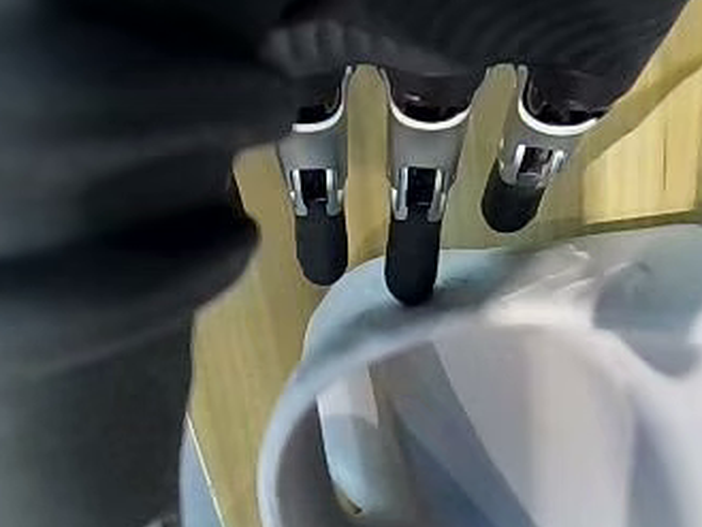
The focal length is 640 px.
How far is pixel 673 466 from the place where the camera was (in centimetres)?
12.6

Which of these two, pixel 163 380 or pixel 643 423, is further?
pixel 643 423

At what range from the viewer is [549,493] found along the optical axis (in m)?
0.147

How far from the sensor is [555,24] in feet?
0.229

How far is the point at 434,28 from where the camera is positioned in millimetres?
69

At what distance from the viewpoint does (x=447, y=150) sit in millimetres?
118

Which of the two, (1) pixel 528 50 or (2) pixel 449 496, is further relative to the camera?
(2) pixel 449 496

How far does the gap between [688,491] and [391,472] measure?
0.074 m

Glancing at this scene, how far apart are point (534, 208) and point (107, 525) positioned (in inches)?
4.38

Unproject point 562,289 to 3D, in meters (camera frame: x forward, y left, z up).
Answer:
(0.121, -0.040, -0.005)

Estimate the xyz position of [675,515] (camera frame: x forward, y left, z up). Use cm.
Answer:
(13.0, -6.8, -5.3)

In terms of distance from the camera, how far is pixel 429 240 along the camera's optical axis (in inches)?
5.28

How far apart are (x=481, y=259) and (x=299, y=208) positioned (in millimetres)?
42

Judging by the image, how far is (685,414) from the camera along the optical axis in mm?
118

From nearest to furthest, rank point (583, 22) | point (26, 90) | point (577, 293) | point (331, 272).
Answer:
point (26, 90) → point (583, 22) → point (577, 293) → point (331, 272)

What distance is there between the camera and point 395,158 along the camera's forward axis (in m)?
0.124

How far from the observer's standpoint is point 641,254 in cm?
11.7

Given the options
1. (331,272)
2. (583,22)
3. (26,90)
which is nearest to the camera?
(26,90)

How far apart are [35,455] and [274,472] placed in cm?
12.0

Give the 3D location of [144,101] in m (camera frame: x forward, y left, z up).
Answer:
(0.043, 0.013, 0.010)

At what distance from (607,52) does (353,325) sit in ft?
0.304

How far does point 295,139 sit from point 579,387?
0.075 m

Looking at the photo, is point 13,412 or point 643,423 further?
point 643,423
